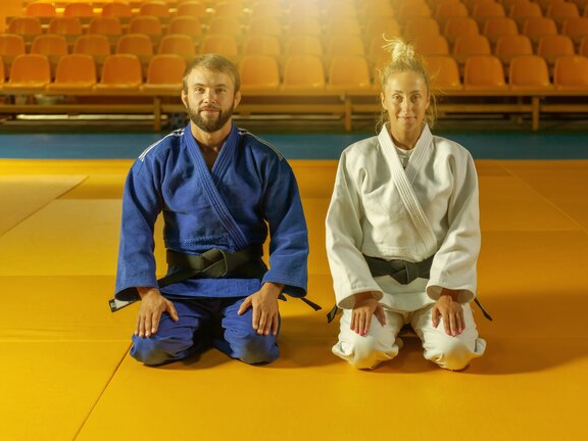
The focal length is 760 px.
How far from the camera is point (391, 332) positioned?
9.48 ft

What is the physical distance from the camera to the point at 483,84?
9789 millimetres

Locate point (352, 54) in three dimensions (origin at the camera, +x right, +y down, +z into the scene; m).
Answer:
(0.78, -2.19, 10.05)

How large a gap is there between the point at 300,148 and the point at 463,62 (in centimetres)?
311

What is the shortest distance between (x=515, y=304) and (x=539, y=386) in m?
0.87

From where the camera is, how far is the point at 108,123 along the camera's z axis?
10609 mm

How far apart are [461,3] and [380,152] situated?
977 cm

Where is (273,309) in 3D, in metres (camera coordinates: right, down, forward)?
(-0.08, 0.34, 2.86)

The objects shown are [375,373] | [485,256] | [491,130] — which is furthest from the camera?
[491,130]

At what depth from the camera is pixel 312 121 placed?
10.6 meters

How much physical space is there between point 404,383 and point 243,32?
9.92 meters

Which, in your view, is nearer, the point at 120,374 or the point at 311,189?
the point at 120,374

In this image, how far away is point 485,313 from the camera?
3025 mm

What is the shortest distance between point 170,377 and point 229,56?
26.8 ft

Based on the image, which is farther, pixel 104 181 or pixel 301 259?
pixel 104 181

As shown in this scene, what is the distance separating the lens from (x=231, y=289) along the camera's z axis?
3.01 meters

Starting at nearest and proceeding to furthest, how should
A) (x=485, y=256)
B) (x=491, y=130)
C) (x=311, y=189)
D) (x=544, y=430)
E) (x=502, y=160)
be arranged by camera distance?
(x=544, y=430)
(x=485, y=256)
(x=311, y=189)
(x=502, y=160)
(x=491, y=130)

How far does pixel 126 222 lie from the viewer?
298 cm

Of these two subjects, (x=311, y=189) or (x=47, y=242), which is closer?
(x=47, y=242)

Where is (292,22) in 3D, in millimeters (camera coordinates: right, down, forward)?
(-23, -2945, 11336)

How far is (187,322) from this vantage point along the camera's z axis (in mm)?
2904

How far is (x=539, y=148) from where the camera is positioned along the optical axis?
8.46 m

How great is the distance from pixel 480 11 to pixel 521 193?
268 inches
